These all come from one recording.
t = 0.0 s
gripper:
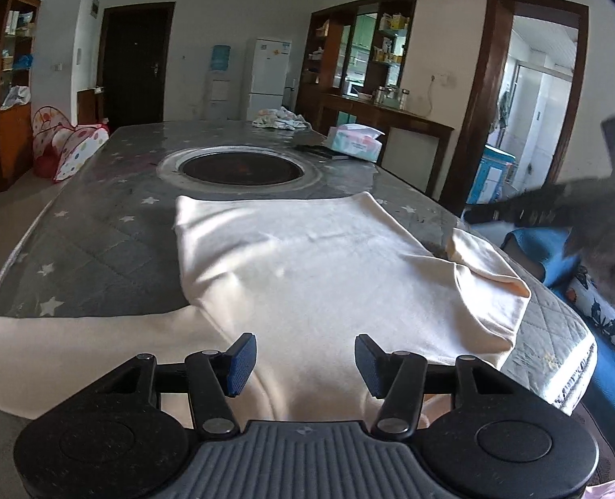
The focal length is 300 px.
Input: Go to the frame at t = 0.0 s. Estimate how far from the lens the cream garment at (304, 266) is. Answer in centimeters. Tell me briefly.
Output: It's 28.8cm away.
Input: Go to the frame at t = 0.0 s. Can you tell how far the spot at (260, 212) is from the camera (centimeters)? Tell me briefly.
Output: It's roughly 37.3cm from the lens.
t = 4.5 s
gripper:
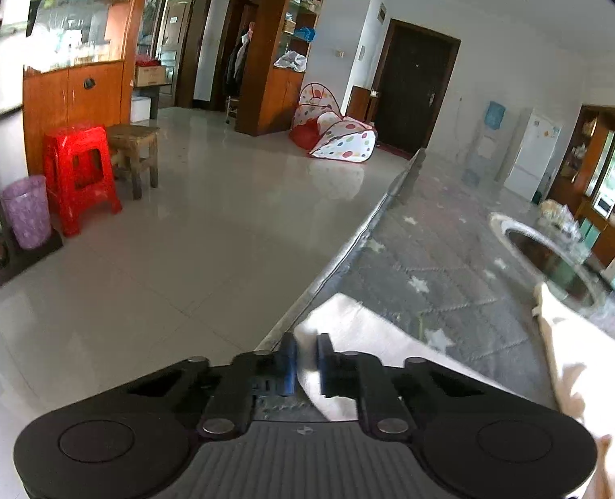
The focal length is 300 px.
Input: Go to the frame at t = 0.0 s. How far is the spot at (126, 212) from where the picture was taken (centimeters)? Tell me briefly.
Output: Roughly 34.1cm from the viewpoint.
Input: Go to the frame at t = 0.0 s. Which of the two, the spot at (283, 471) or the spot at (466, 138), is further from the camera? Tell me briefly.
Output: The spot at (466, 138) is further.
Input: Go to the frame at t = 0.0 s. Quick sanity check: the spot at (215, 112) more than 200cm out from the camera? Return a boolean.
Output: true
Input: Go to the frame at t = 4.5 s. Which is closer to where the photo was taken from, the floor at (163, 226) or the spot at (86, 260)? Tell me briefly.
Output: The spot at (86, 260) is closer to the camera.
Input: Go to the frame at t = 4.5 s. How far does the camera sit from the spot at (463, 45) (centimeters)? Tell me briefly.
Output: About 307.2cm.
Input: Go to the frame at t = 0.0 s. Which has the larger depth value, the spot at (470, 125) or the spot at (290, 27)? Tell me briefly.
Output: The spot at (290, 27) lies farther out.
